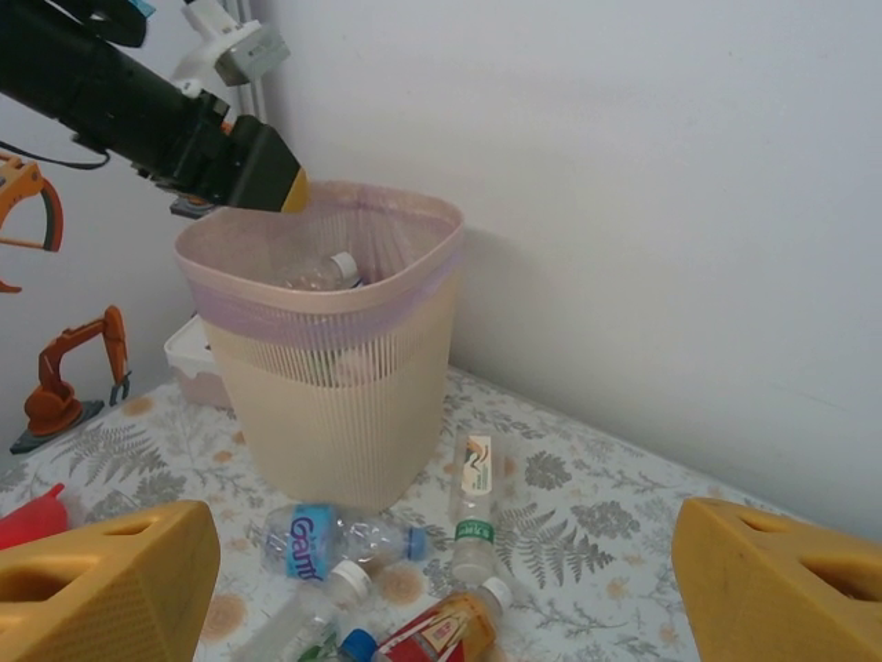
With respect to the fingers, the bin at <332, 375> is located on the left.
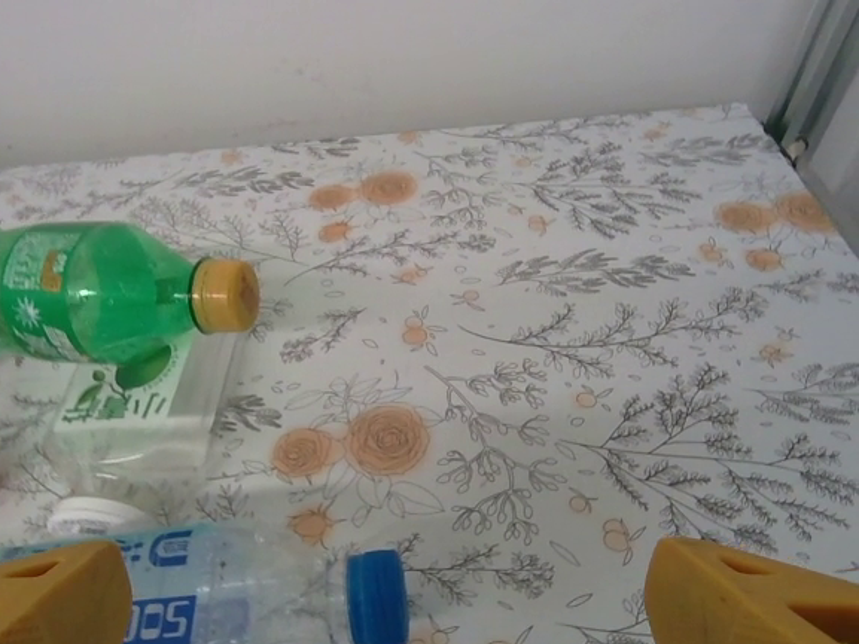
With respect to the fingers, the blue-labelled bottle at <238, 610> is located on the left.
